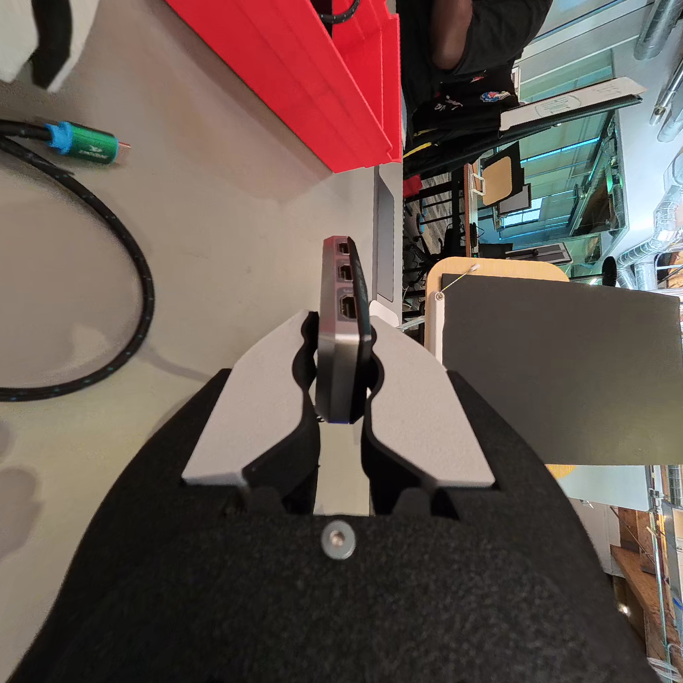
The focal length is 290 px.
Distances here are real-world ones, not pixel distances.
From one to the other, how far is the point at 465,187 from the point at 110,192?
2.653 m

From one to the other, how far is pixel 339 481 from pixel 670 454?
1.758ft

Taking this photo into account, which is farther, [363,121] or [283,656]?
[363,121]

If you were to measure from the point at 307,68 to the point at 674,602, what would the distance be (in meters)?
6.673

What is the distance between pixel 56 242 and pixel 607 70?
751.6 cm

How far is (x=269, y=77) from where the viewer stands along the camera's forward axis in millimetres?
280

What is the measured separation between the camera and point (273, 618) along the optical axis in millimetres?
41

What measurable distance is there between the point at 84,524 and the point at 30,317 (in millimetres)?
125

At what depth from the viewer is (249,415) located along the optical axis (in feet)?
0.251

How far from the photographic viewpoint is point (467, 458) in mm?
67

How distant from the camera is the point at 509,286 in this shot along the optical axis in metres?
0.462

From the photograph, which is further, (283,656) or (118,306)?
(118,306)

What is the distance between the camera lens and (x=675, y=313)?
0.501m

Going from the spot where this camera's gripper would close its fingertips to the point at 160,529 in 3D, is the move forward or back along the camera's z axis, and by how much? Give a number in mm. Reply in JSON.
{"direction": "back", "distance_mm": 89}

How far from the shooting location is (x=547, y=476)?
6.4 cm

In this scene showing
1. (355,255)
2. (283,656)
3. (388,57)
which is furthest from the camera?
(388,57)

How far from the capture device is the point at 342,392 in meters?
0.098

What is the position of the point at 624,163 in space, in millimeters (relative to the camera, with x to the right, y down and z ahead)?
(4156, -2620, 4208)

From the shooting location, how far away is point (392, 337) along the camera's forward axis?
10.9 centimetres

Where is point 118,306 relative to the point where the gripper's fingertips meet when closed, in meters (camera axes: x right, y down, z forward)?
(-0.148, -0.013, 0.047)

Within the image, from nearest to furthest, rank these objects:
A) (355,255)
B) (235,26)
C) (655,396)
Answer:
(355,255)
(235,26)
(655,396)

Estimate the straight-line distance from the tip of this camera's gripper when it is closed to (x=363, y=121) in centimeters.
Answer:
29.9

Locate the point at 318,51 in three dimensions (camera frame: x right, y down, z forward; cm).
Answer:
(-2.0, -25.1, 24.8)

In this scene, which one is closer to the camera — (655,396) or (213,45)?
(213,45)

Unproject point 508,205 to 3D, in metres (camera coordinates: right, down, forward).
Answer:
(1.769, -1.448, 3.042)

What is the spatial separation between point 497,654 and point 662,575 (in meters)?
6.762

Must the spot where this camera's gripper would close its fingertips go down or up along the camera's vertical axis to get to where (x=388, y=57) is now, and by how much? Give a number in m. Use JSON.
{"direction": "up", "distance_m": 0.390}
